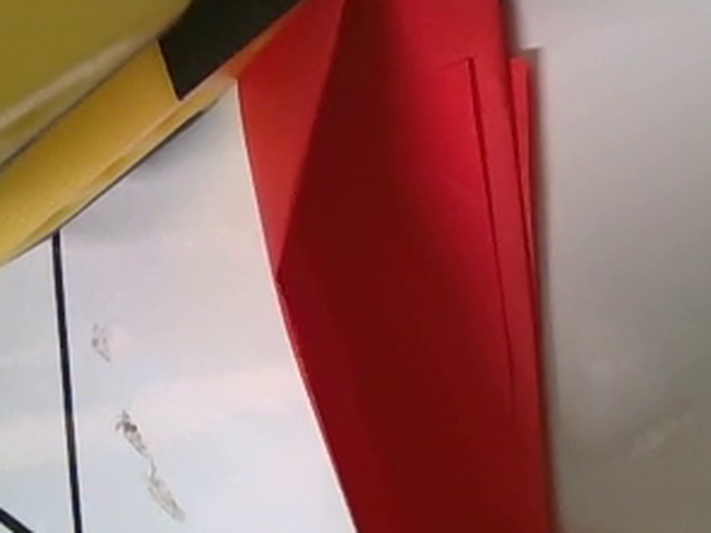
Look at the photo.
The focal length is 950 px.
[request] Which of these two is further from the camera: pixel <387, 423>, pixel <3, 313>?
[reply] pixel <3, 313>
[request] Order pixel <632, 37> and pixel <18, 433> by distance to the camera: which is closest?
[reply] pixel <632, 37>
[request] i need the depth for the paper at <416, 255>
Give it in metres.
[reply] 0.099 metres
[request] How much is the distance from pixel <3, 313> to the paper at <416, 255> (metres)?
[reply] 0.136 metres
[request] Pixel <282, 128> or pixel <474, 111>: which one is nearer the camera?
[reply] pixel <474, 111>
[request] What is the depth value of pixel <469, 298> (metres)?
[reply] 0.094 metres
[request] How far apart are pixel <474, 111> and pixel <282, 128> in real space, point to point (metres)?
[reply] 0.029 metres
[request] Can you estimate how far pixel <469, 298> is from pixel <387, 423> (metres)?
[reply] 0.019 metres
